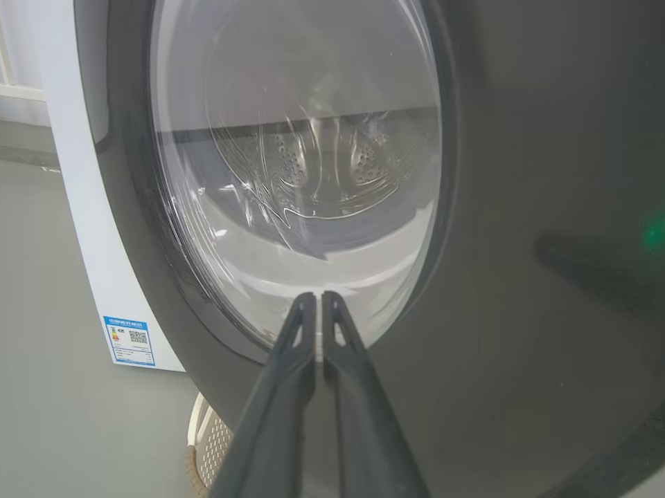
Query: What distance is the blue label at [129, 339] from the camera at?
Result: about 50.8 centimeters
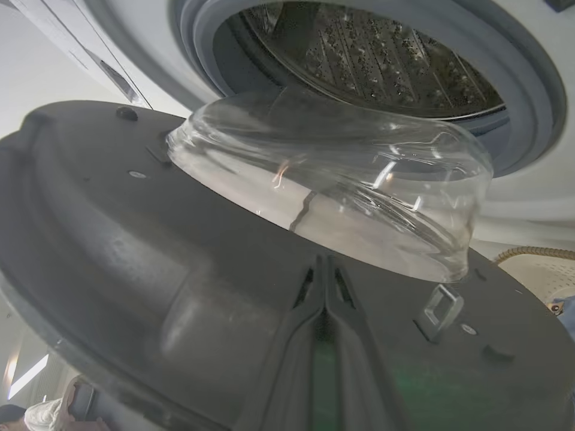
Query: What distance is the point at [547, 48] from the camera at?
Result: about 10.1 centimeters
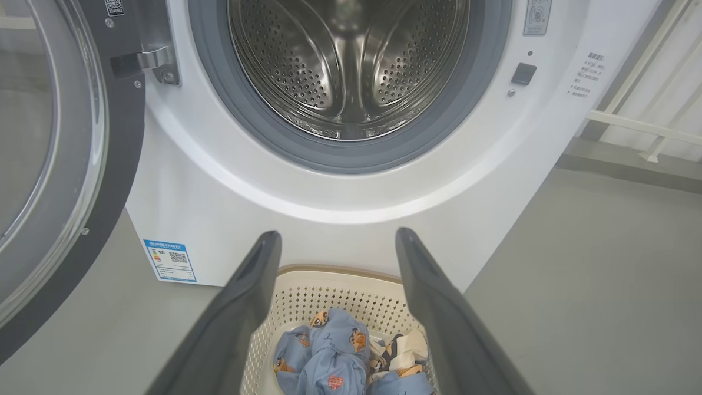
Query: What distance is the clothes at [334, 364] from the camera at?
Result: about 36.3 centimeters
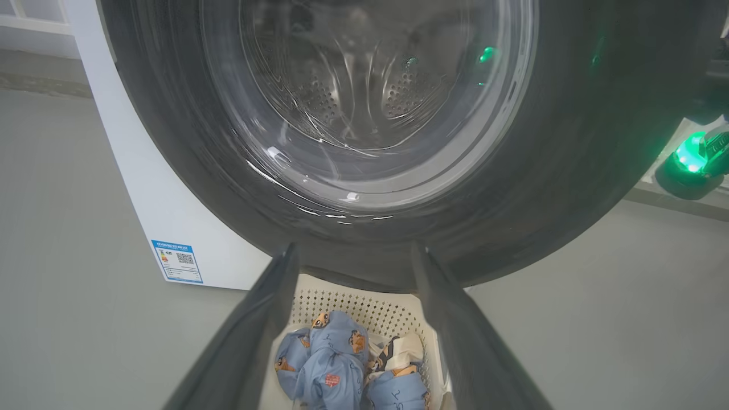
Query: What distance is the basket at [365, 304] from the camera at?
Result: about 48.1 centimeters
